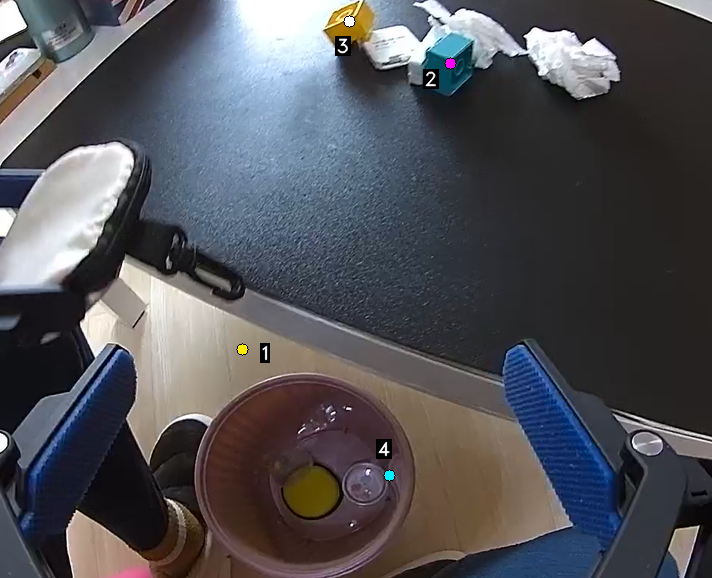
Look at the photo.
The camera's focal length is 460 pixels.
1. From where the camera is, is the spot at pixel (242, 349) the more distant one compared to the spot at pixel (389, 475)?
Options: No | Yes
Yes
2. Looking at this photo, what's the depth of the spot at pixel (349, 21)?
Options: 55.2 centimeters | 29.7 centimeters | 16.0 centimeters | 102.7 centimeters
29.7 centimeters
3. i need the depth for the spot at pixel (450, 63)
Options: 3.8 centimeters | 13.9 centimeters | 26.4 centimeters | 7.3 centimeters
26.4 centimeters
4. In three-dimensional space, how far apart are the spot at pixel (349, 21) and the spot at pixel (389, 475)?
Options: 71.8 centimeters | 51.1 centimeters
51.1 centimeters
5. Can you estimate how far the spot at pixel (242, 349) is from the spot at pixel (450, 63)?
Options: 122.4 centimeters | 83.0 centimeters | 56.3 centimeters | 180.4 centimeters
56.3 centimeters
